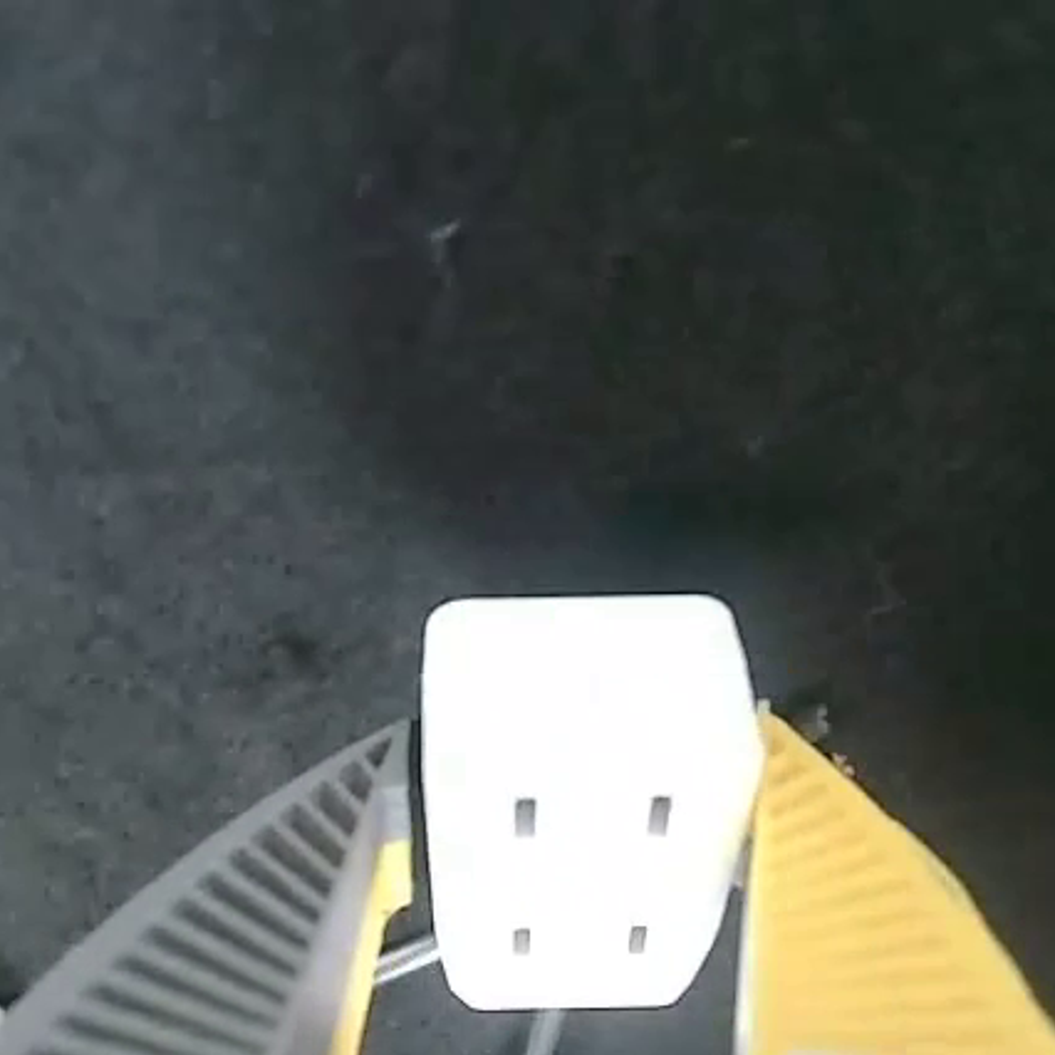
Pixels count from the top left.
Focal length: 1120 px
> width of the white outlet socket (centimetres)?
around 3.1 cm
